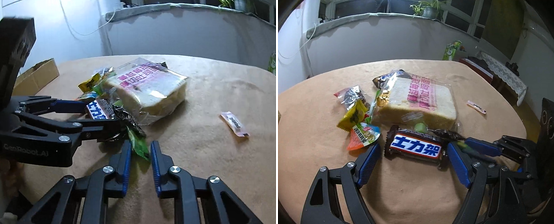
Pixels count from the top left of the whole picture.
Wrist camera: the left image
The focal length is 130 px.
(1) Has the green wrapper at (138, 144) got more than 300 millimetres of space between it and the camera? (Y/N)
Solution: N
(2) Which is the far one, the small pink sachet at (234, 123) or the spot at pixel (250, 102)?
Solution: the spot at pixel (250, 102)
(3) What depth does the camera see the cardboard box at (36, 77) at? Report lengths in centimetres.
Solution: around 28.6 centimetres
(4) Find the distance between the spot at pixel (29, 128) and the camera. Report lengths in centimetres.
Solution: around 6.2 centimetres
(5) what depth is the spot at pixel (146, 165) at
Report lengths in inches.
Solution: around 4.6 inches
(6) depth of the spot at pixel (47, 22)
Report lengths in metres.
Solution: around 0.379 metres
